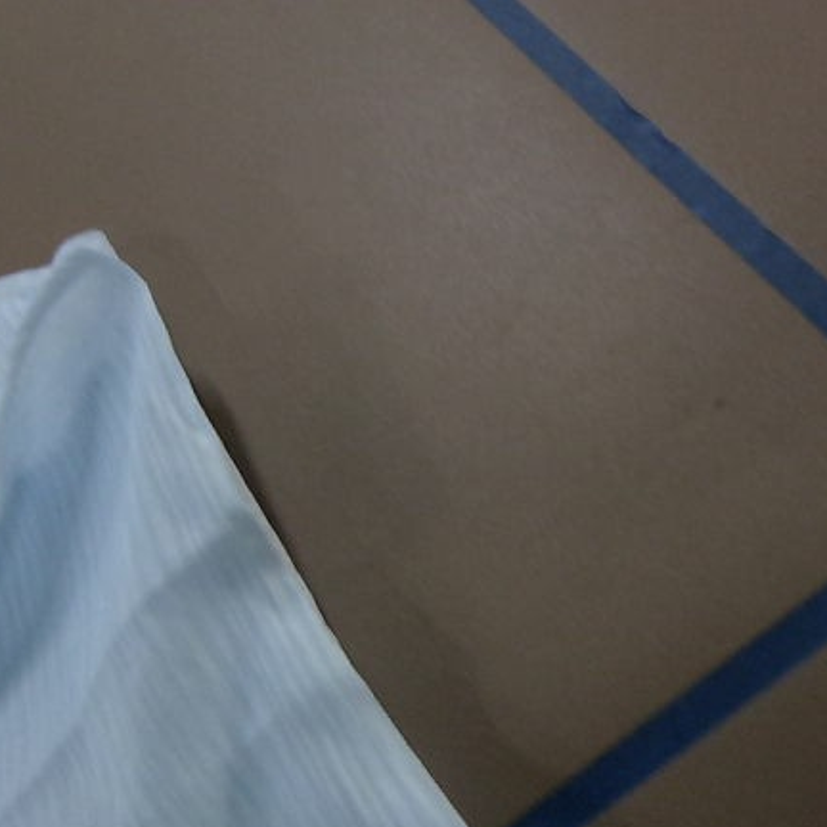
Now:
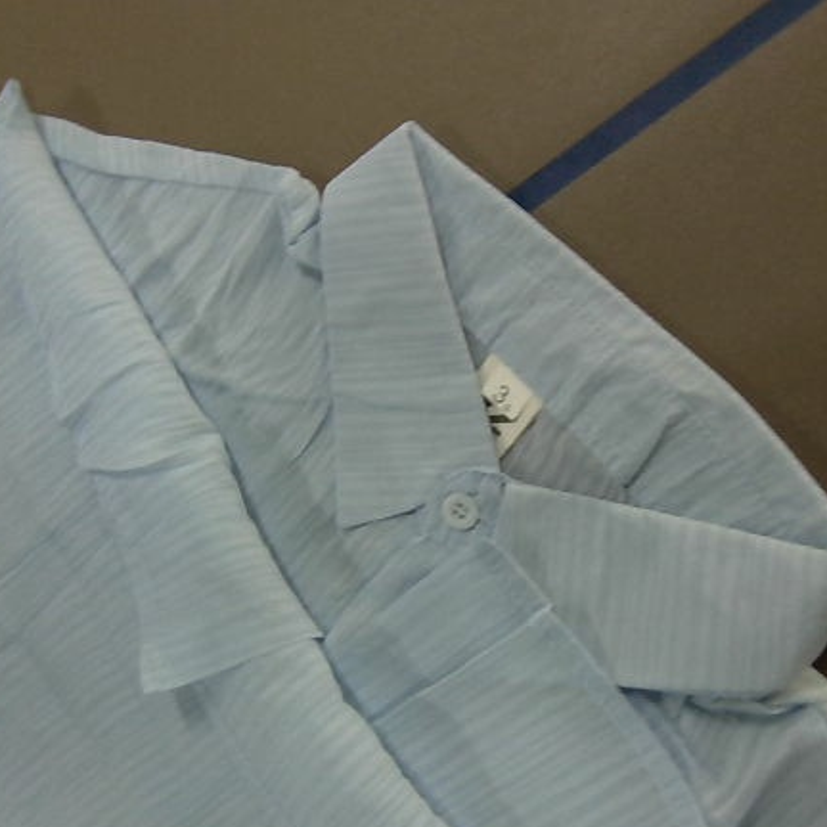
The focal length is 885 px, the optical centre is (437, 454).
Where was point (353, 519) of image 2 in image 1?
out of view
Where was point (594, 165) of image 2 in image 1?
[601, 822]
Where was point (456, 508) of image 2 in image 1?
out of view
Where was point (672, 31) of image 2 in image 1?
[681, 632]
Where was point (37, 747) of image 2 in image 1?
out of view
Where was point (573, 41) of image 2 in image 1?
[546, 637]
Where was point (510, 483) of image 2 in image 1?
out of view
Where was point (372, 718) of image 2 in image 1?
out of view
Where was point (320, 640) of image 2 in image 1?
out of view
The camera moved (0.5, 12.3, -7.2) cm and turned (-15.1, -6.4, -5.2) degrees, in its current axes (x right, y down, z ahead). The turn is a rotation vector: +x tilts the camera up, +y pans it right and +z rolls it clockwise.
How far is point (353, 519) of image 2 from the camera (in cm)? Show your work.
Match in image 1: out of view, so can't triangulate
Estimated depth ~ 29.7 cm
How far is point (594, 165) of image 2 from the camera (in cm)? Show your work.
Match in image 1: (601, 822)
Lens distortion: small
Without the rotation = (601, 822) rotated by (15.1, 6.4, 5.2) degrees = (668, 592)
Parallax in y = 592 - 165 = 427 px
Pixels from centre = 592 - 454 = 138 px
Depth = (focal length * move down - pixels from centre * move ahead) / parallax = (885 * 12.3 - 138 * (-7.2)) / 427 = (10885.5 - (-993.6)) / 427 = 11879.1 / 427 = 27.8 cm
